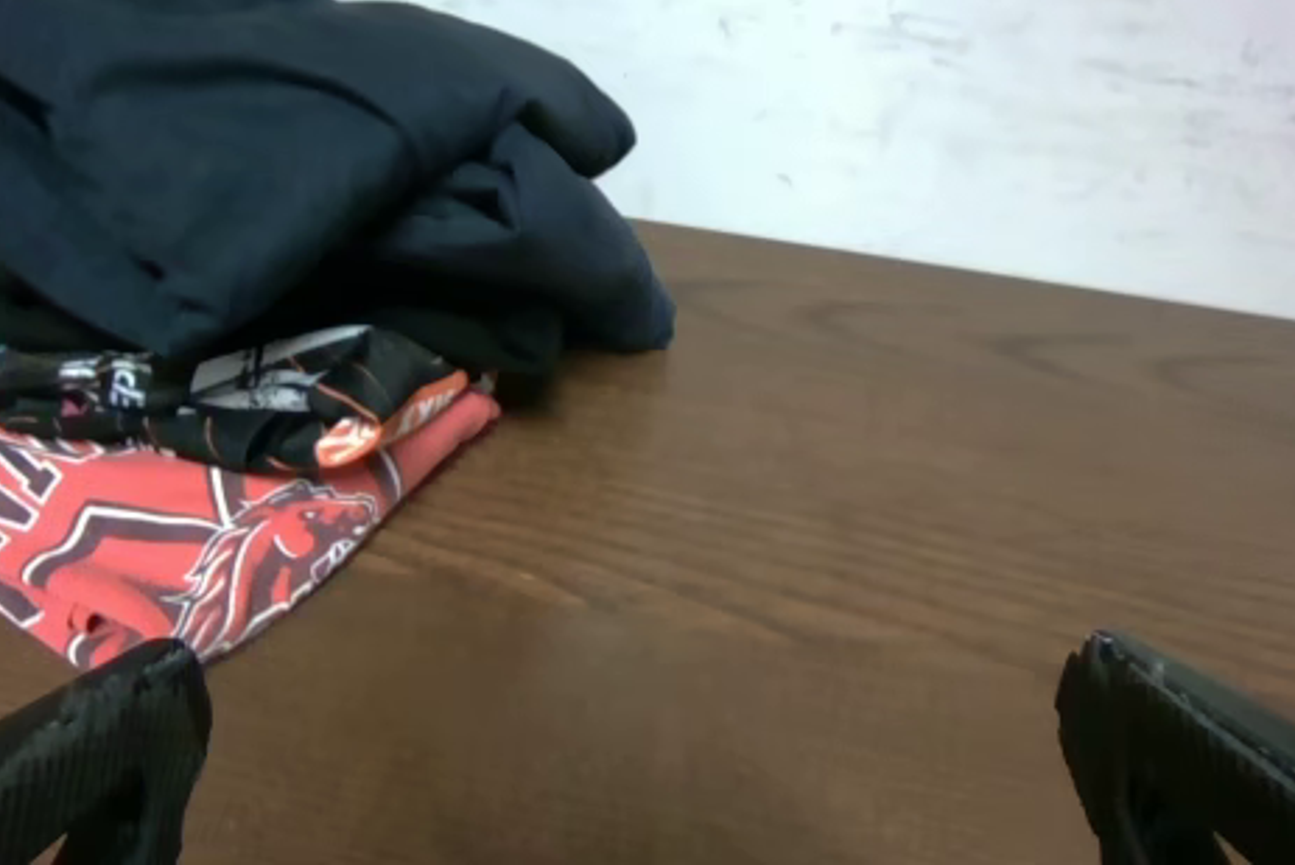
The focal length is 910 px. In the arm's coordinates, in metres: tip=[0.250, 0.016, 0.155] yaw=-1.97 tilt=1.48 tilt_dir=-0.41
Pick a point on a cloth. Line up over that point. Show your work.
Cloth: pixel (205, 127)
Going straight down, the gripper lands: below the picture
Error right in the picture ≈ -0.127 m
Error up in the picture ≈ 0.200 m
Picture right, in the arm's axes = (cos(yaw), sin(yaw)) = (cos(-1.97), sin(-1.97)) = (-0.389, -0.921)
Picture up, in the arm's axes = (-sin(yaw), cos(yaw)) = (0.921, -0.389)
Move = error right × picture right + error up × picture up = -0.127 × (-0.389, -0.921) + 0.200 × (0.921, -0.389) = (0.234, 0.039) m
Goal = tip + move = (0.250, 0.016) + (0.234, 0.039) = (0.484, 0.055) m
Length of the move = √(0.234² + 0.039²) = 0.237 m
Already lined up (within 0.02 m)? 0.237 ≥ 0.02, so no
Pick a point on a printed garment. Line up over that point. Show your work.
Printed garment: pixel (124, 544)
Going straight down, the gripper lands: below the picture
Error right in the picture ≈ -0.147 m
Error up in the picture ≈ 0.153 m
Picture right, in the arm's axes = (cos(yaw), sin(yaw)) = (cos(-1.97), sin(-1.97)) = (-0.389, -0.921)
Picture up, in the arm's axes = (-sin(yaw), cos(yaw)) = (0.921, -0.389)
Move = error right × picture right + error up × picture up = -0.147 × (-0.389, -0.921) + 0.153 × (0.921, -0.389) = (0.198, 0.076) m
Goal = tip + move = (0.250, 0.016) + (0.198, 0.076) = (0.448, 0.092) m
Length of the move = √(0.198² + 0.076²) = 0.212 m
Already lined up (within 0.02 m)? 0.212 ≥ 0.02, so no
